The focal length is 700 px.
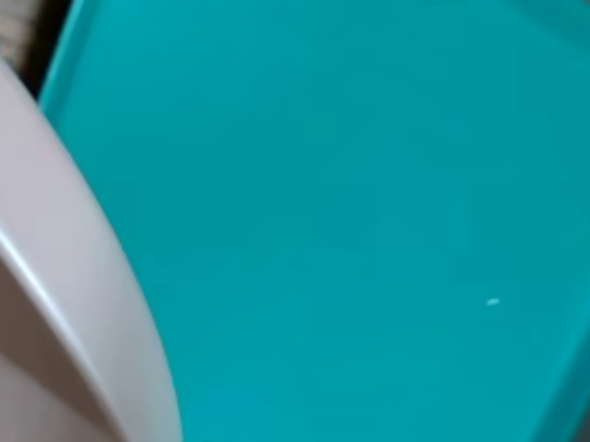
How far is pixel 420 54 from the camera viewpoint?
0.311 meters

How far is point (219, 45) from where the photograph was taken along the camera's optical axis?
0.825 feet

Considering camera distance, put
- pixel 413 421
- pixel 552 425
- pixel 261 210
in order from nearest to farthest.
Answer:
pixel 261 210, pixel 413 421, pixel 552 425

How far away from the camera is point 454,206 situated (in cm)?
35.9

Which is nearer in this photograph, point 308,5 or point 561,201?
point 308,5

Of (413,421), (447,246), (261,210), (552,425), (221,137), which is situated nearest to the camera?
(221,137)

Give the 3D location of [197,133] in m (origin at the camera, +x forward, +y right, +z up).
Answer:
(0.259, -0.037, 0.033)

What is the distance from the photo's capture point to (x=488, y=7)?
0.324 m

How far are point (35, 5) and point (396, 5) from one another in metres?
0.148

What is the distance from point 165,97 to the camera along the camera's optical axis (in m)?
0.246

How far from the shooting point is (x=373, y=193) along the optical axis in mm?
324

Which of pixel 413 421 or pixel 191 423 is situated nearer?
pixel 191 423

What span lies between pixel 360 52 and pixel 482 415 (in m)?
0.259

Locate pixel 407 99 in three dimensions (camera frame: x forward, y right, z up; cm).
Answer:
(31.5, 4.7, 5.3)

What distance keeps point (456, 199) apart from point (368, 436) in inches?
5.42

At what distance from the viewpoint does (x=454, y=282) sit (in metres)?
0.382

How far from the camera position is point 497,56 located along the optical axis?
339mm

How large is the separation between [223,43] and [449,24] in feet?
0.369

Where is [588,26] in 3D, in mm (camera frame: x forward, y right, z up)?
(355, 136, 92)

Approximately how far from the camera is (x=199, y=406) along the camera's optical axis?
308mm

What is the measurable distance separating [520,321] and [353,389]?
12.3 centimetres

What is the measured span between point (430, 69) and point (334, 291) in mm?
108

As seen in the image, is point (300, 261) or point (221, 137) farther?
point (300, 261)
